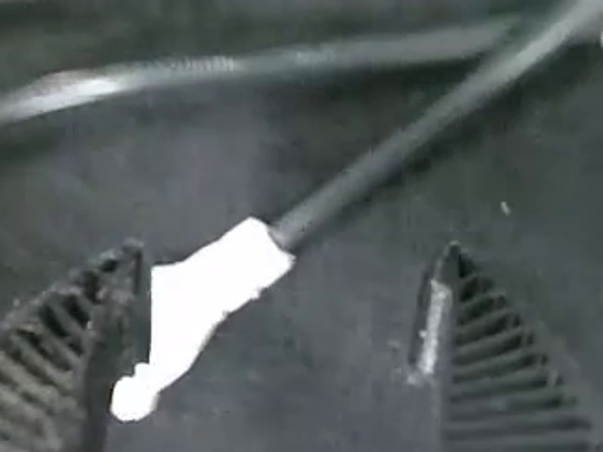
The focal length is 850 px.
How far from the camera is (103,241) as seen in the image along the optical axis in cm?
14.8

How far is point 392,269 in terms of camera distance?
146 mm

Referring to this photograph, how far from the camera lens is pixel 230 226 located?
145mm

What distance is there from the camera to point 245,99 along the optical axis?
0.14 meters

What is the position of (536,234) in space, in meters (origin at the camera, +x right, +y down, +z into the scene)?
(0.037, 0.001, 0.141)

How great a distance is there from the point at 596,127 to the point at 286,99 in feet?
0.15

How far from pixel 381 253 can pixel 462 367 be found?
41 millimetres

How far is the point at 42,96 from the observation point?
0.455ft

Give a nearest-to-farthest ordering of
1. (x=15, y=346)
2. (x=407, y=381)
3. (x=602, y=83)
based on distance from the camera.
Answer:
1. (x=15, y=346)
2. (x=602, y=83)
3. (x=407, y=381)

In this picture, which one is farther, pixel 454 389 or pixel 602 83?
pixel 602 83

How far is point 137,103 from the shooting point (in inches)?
5.43

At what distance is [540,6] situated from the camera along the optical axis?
0.417 feet

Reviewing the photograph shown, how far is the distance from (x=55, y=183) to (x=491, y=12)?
0.08m

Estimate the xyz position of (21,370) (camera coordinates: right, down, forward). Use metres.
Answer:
(-0.033, 0.017, 0.098)

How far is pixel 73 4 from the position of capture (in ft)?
0.43

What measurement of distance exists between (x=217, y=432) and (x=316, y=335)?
0.03 metres

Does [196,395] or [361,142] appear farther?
[196,395]

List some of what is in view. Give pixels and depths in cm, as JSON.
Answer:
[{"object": "plug", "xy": [195, 286], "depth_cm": 15.0}]
